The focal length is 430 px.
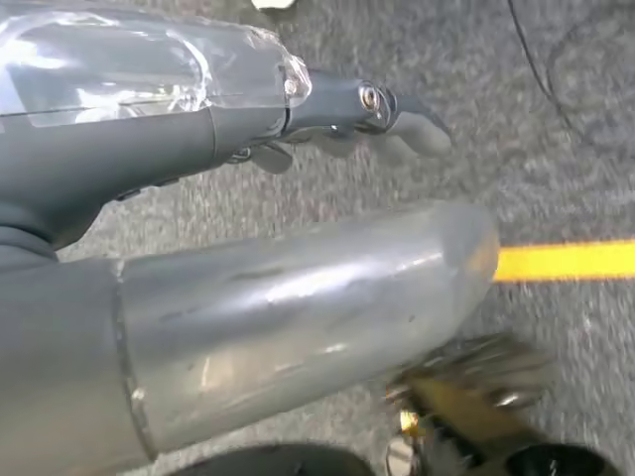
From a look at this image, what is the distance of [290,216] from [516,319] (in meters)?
0.321

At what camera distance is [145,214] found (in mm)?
738

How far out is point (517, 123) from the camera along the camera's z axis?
1.505 ft

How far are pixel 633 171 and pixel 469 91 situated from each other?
7.50 inches

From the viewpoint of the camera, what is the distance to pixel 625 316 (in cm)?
42.2

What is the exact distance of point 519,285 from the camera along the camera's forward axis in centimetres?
47.0

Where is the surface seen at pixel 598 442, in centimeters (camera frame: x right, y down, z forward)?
(30.9, 22.5, 44.1)

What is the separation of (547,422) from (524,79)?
0.387 metres

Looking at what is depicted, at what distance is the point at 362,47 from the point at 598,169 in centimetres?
31.2

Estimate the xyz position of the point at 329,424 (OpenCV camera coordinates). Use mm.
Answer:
(18, 265, 600)

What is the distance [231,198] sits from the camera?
2.135 ft

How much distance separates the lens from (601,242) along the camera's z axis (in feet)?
1.405

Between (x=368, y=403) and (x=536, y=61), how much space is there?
0.463m

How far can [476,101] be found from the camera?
1.567ft

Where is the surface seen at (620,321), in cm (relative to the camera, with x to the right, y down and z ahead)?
(32.0, 8.9, 42.4)

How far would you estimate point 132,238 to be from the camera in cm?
75.8

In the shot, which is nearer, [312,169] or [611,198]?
[611,198]

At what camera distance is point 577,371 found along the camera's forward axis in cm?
44.7

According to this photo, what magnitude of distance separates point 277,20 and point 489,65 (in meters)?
0.297
